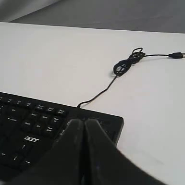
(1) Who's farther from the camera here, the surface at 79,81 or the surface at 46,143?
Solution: the surface at 79,81
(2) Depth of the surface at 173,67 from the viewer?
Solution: 495 millimetres
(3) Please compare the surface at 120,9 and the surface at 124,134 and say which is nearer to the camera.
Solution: the surface at 124,134
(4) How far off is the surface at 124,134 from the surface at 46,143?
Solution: 115 millimetres
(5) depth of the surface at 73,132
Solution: 99 millimetres
